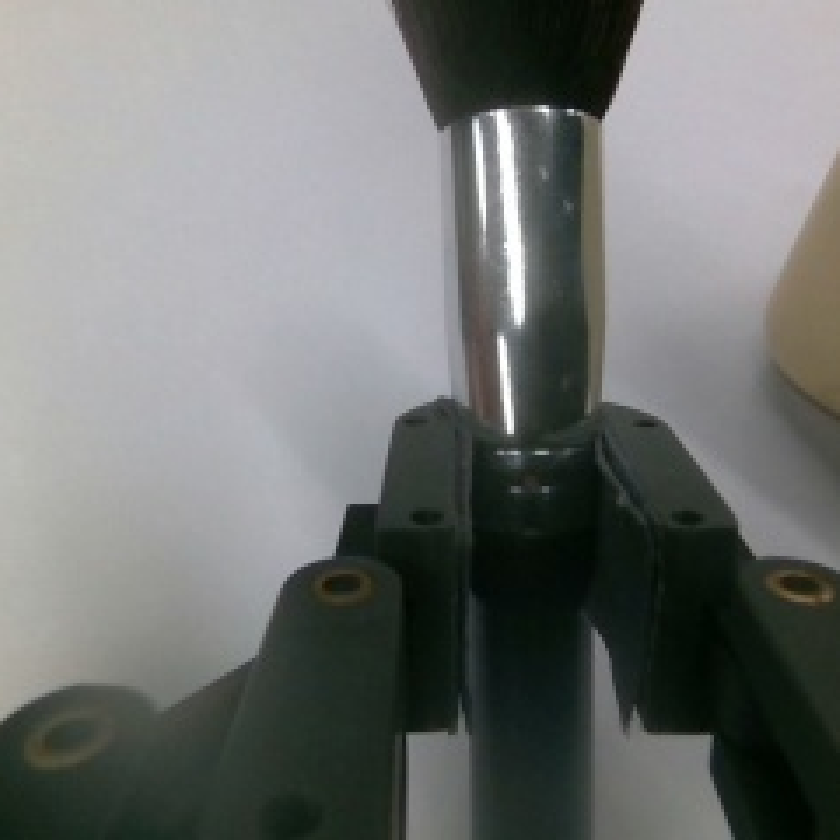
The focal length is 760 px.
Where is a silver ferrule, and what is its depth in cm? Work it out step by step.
Location: (523, 152)
Endpoints: (520, 109), (529, 438)
Apparent span = sqrt((529 - 520)^2 + (438 - 109)^2) = 329 px
Actual span: about 3.4 cm
Depth = focal length * actual span / apparent span = 760 * 3.4 / 329 = 7.9 cm
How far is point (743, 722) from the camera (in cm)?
6.6
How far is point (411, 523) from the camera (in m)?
0.072
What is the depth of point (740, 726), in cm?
6.7
